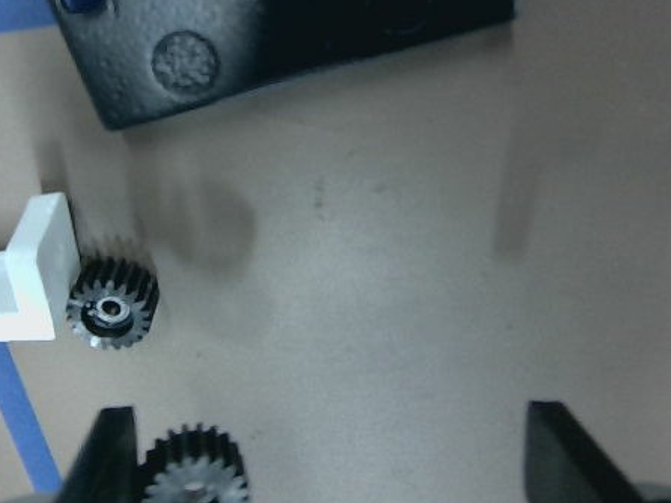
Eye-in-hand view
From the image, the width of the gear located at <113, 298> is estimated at 0.020 m.
